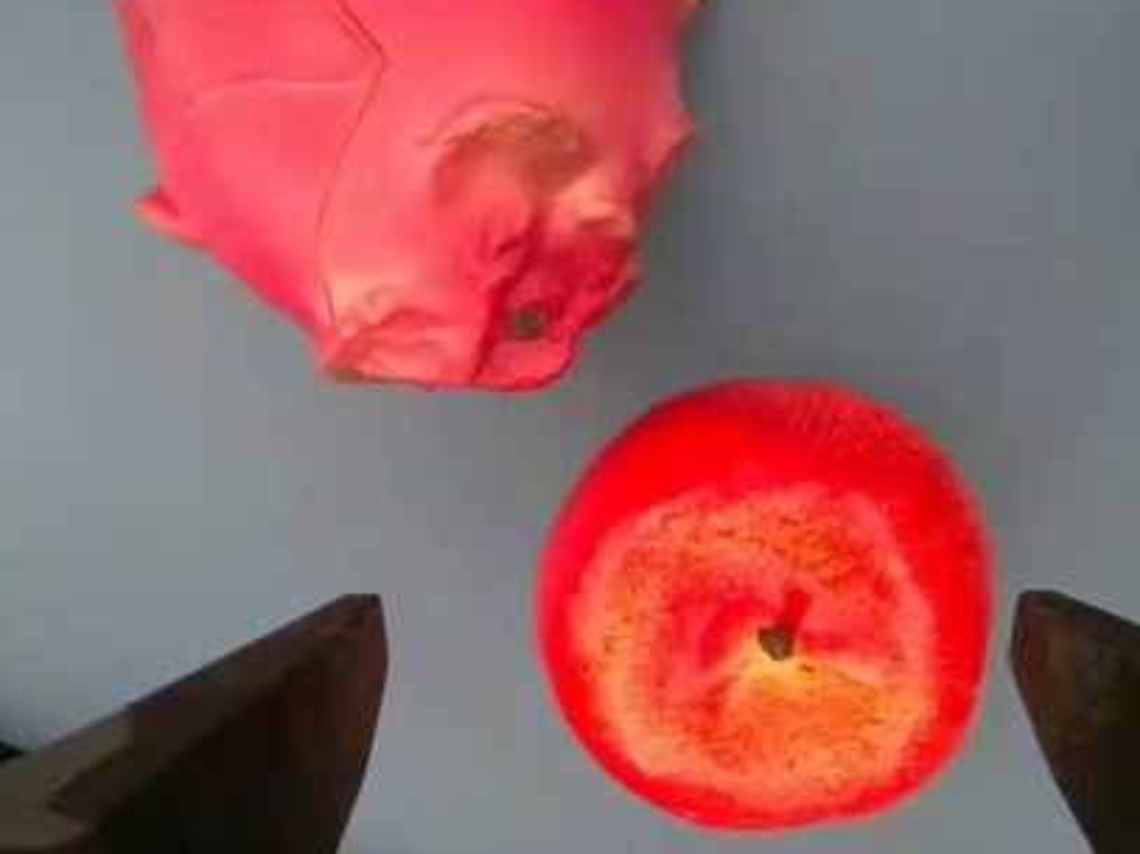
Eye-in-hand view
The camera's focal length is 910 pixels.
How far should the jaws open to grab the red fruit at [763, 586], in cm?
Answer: ~7.0 cm
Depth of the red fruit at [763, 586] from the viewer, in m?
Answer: ~0.133 m
